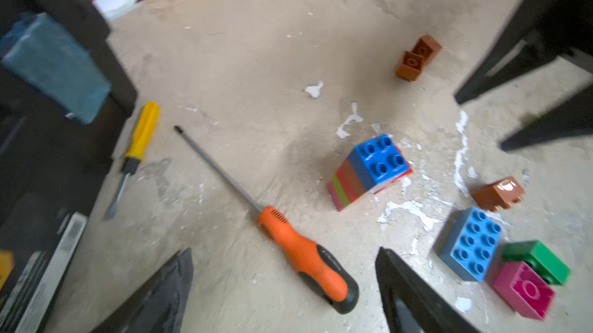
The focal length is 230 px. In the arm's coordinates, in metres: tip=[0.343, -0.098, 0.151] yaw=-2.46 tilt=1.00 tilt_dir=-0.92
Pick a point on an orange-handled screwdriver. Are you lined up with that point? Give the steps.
Orange-handled screwdriver: pixel (309, 265)
Going straight down, the gripper lands at: (280, 270)
Gap right in the image ~ 0.025 m
Gap up in the image ~ 0.003 m
Image right, in the arm's axes = (cos(yaw), sin(yaw)) = (cos(-2.46), sin(-2.46)) = (-0.777, -0.630)
Image up, in the arm's axes = (-sin(yaw), cos(yaw)) = (0.630, -0.777)
Move = gap right * image right + gap up * image up = 0.025 * (-0.777, -0.630) + 0.003 * (0.630, -0.777) = (-0.018, -0.018) m
Goal = tip + move = (0.343, -0.098) + (-0.018, -0.018) = (0.325, -0.116) m
Distance to move = sqrt((-0.018)**2 + (-0.018)**2) = 0.025 m
Lined up (within 0.02 m)? 0.025 >= 0.02, so no
